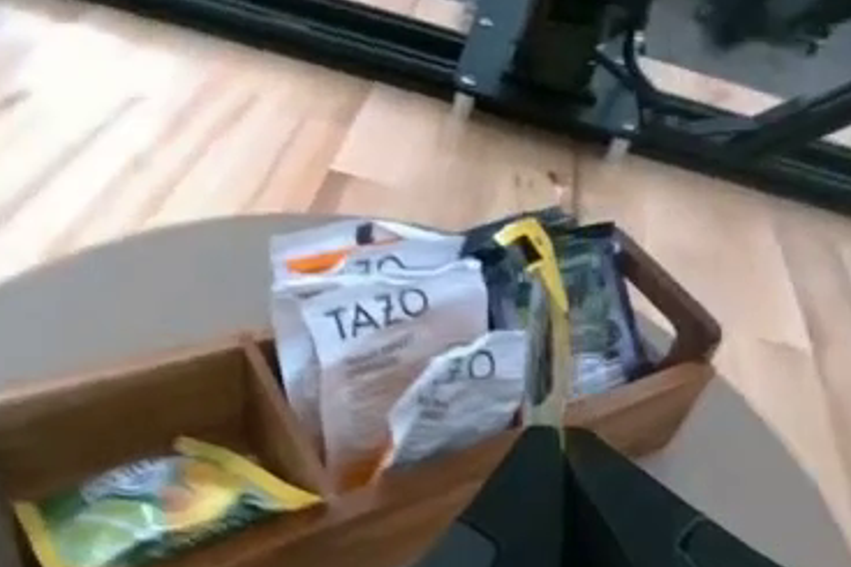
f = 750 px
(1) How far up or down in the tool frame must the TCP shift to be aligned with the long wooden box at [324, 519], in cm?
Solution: Shift 6.3 cm down.
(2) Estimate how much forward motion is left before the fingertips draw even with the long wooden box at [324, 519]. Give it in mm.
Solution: I'd say 81 mm.
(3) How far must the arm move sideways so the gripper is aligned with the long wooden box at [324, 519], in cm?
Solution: I'd say 5.7 cm to the left.
